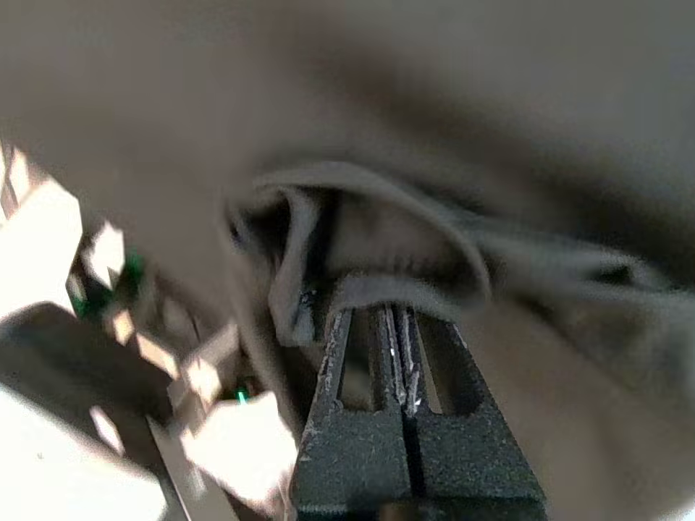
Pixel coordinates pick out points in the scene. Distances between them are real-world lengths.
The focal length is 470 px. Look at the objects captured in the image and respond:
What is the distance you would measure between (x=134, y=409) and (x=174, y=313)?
0.318 meters

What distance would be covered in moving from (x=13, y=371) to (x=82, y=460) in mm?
81

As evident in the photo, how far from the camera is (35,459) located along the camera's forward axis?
27.9cm

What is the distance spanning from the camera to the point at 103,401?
341 mm

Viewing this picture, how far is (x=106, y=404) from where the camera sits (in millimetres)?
339

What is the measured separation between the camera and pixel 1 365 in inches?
12.05

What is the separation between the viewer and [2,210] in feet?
2.051

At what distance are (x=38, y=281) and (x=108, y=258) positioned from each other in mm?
94

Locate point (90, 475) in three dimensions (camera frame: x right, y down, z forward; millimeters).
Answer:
(-160, 133, 285)

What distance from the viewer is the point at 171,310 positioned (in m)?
0.659

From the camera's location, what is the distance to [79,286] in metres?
0.660

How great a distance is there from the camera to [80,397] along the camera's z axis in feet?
1.076

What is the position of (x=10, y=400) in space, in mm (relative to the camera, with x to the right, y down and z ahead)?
(-212, 88, 288)

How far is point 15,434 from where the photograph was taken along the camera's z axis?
280mm

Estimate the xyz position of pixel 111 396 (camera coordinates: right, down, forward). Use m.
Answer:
(-0.180, 0.104, 0.350)

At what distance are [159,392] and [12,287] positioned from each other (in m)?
0.398
